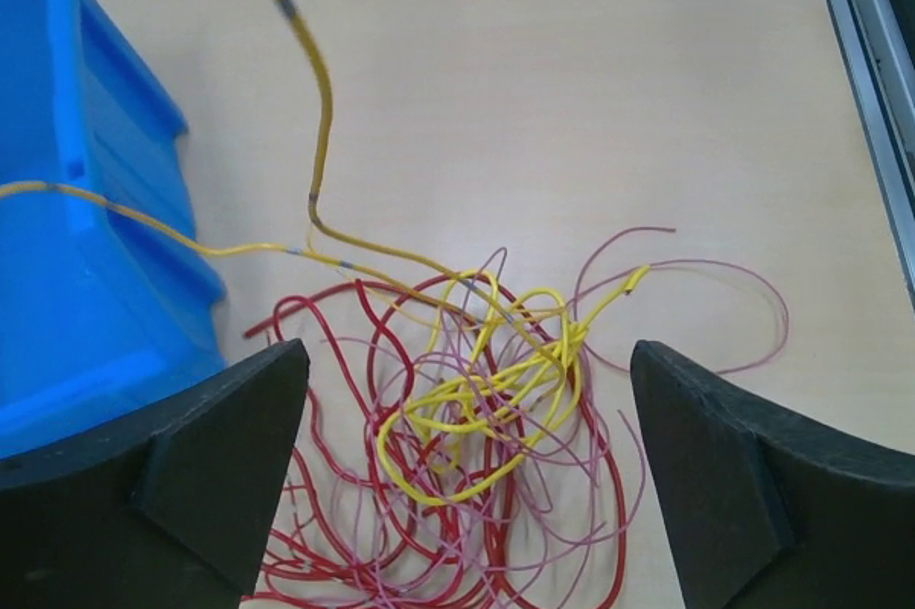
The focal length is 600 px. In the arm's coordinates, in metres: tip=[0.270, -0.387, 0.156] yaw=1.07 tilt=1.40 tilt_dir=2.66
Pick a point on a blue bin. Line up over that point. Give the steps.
Blue bin: at (66, 328)
Going straight down, the gripper lands at: (510, 464)
Offset right in the picture ≈ -0.248 m
Offset up in the picture ≈ 0.082 m
Picture right, in the arm's axes = (cos(yaw), sin(yaw)) = (cos(1.07), sin(1.07)) = (0.480, 0.877)
Picture up, in the arm's axes = (-sin(yaw), cos(yaw)) = (-0.877, 0.480)
Move = offset right × picture right + offset up × picture up = -0.248 × (0.480, 0.877) + 0.082 × (-0.877, 0.480) = (-0.191, -0.178) m
New position = tip + move = (0.270, -0.387) + (-0.191, -0.178) = (0.079, -0.565) m
Length of the move = √((-0.191)² + (-0.178)²) = 0.261 m
Already lined up (within 0.02 m)? 0.261 ≥ 0.02, so no
